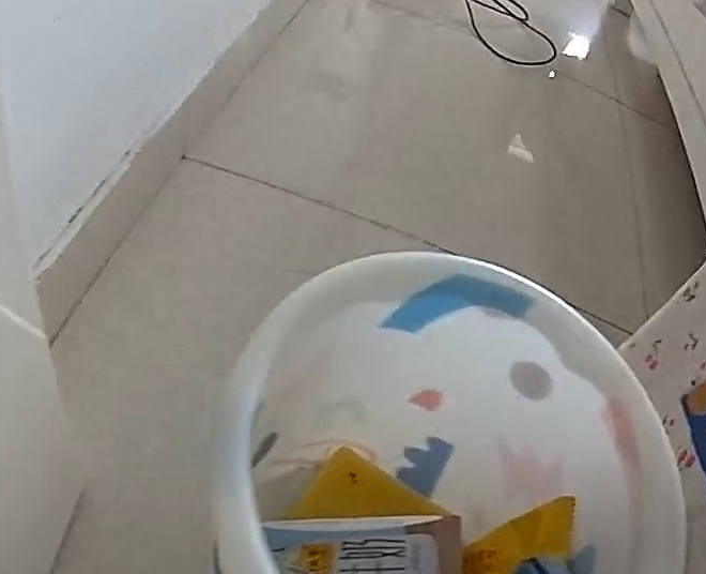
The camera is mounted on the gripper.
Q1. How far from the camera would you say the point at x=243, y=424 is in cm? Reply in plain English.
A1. Around 19.4 centimeters.

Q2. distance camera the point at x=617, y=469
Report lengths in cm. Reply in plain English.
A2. I'd estimate 26.0 centimeters.

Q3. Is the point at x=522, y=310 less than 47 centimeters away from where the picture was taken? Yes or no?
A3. Yes.

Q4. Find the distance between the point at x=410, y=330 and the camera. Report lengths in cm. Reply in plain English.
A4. Roughly 28.7 centimeters from the viewpoint.

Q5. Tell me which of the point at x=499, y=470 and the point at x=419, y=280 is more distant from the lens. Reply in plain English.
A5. The point at x=499, y=470 lies farther out.

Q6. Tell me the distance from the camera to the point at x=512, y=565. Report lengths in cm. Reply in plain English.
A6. It's roughly 28.7 centimeters from the lens.

